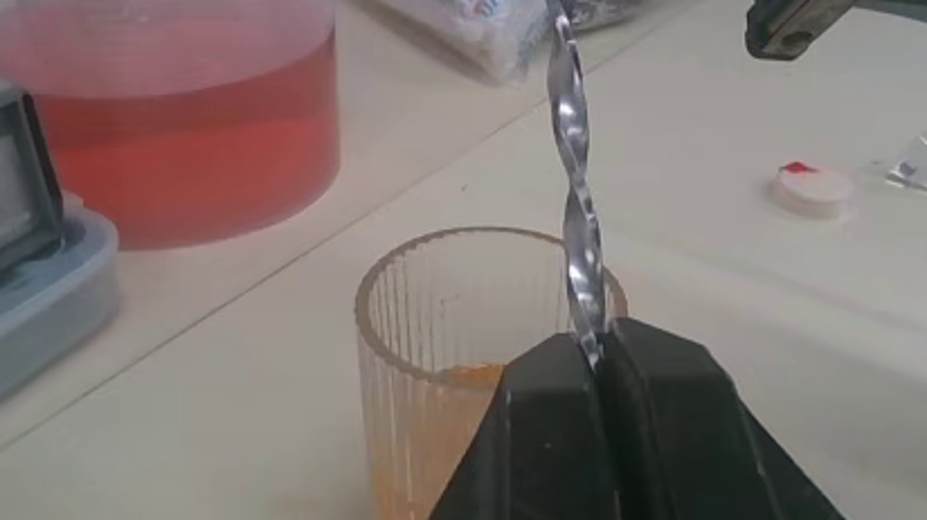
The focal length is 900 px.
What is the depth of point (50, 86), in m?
0.35
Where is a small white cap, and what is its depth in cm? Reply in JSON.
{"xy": [808, 190], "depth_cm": 44.1}
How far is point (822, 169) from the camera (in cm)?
45.6
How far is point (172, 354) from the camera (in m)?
0.34
